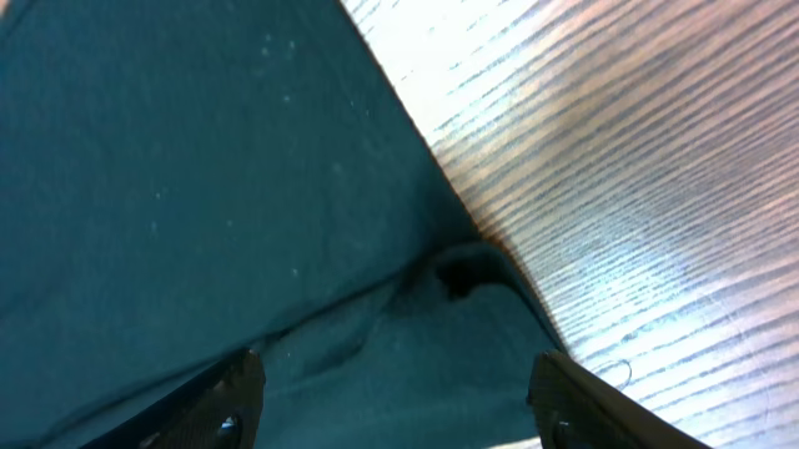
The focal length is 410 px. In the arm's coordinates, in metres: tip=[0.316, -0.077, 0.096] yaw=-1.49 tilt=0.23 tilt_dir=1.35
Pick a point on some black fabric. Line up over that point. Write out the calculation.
Black fabric: pixel (226, 192)
Going straight down, the gripper lands at: (446, 221)
Offset right in the picture ≈ -0.117 m
Offset up in the picture ≈ 0.004 m
Picture right, in the arm's axes = (cos(yaw), sin(yaw)) = (cos(-1.49), sin(-1.49)) = (0.081, -0.997)
Picture up, in the arm's axes = (-sin(yaw), cos(yaw)) = (0.997, 0.081)
Move = offset right × picture right + offset up × picture up = -0.117 × (0.081, -0.997) + 0.004 × (0.997, 0.081) = (-0.005, 0.117) m
Target = tip + move = (0.316, -0.077) + (-0.005, 0.117) = (0.311, 0.040) m
Distance to move = √((-0.005)² + 0.117²) = 0.117 m
Lined up before moving (within 0.02 m)? 0.117 ≥ 0.02, so no
